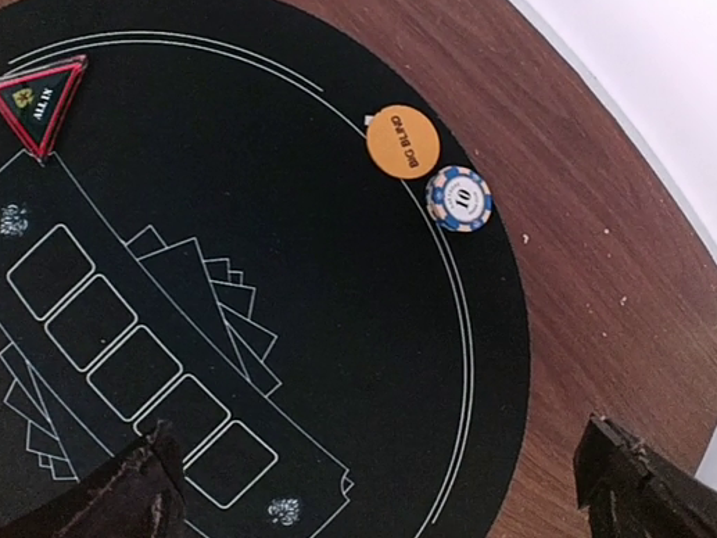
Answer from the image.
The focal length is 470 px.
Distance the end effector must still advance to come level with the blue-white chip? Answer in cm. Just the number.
19.9
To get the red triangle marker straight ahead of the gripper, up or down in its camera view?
up
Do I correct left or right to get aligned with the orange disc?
right
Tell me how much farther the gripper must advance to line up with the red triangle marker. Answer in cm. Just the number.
15.9
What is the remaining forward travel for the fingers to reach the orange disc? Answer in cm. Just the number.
22.4
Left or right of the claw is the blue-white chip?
right
